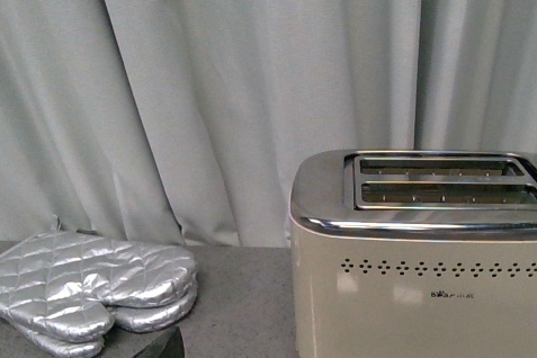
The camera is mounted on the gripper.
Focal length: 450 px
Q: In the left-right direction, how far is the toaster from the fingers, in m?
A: right: 0.078 m
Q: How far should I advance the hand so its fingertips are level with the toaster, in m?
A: ~0.192 m
